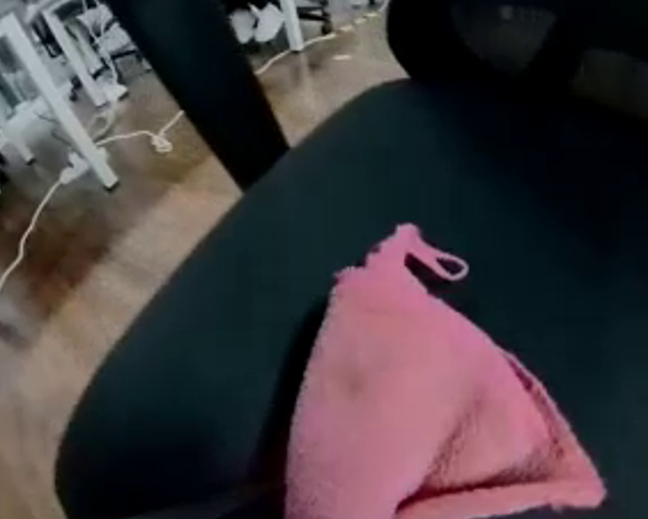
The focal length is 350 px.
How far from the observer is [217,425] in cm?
11.6

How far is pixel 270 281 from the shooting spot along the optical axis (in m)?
0.161

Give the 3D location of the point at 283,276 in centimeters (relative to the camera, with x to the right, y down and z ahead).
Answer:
(-1.9, 0.8, 16.2)

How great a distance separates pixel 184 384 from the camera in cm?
12.9

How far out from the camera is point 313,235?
178 mm

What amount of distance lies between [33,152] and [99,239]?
4.791 ft

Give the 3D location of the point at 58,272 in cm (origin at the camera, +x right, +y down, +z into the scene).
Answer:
(-88.4, 1.2, 100.2)

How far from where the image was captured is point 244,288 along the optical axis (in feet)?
0.524

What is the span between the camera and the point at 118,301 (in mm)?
856

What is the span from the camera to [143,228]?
3.409 feet

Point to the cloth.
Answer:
[396, 430]

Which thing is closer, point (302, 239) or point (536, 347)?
point (536, 347)

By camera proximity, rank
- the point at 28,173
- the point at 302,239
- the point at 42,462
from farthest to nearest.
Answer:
the point at 28,173
the point at 42,462
the point at 302,239

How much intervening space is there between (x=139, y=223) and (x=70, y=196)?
0.574 metres

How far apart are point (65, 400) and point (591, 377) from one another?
0.981 m

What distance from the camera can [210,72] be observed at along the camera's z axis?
0.182 metres

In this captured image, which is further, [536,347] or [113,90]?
[113,90]

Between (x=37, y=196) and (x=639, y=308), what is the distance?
2.019 m
